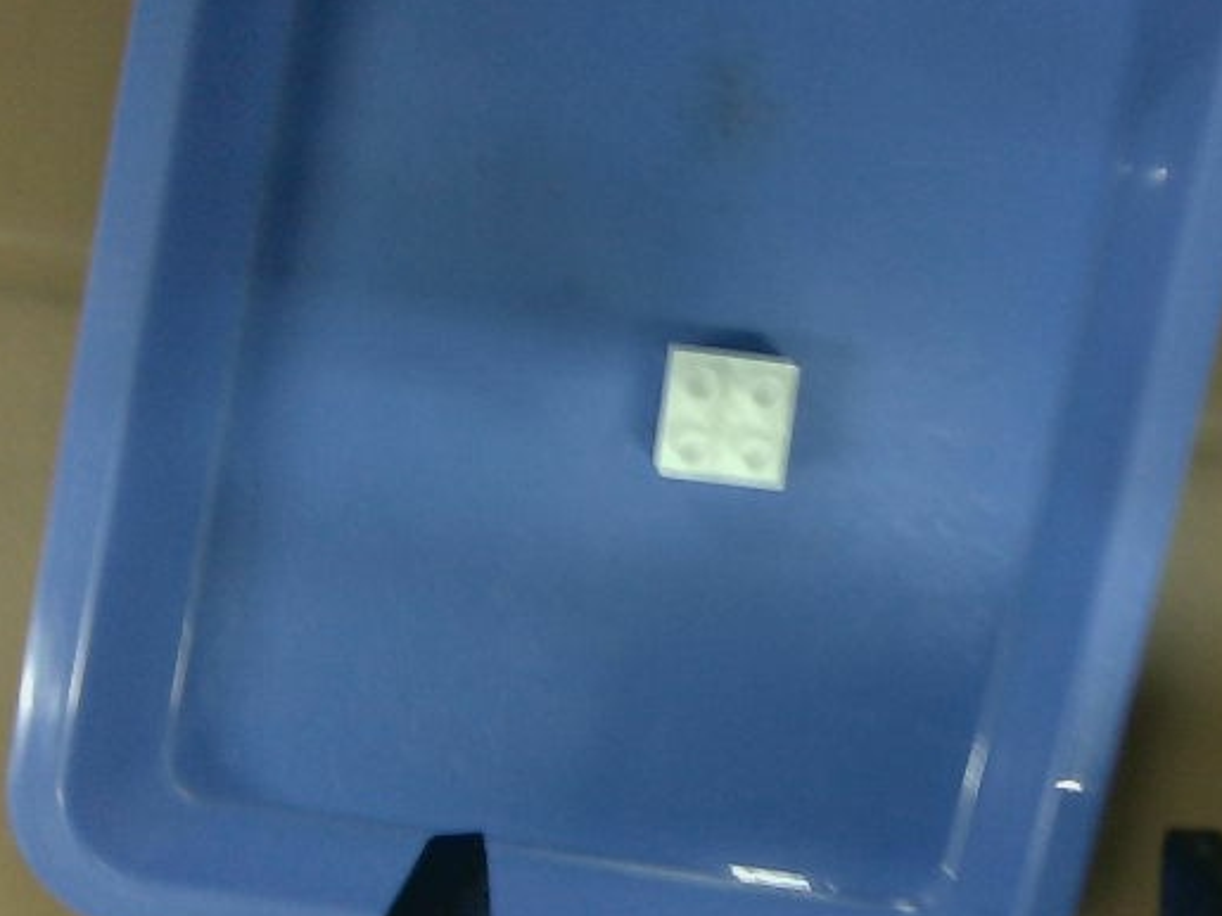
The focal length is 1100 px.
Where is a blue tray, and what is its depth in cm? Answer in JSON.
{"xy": [471, 143], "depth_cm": 28.4}
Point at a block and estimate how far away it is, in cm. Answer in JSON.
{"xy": [729, 399], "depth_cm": 27.5}
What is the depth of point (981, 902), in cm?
29.7
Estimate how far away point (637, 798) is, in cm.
30.4
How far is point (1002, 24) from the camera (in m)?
0.291
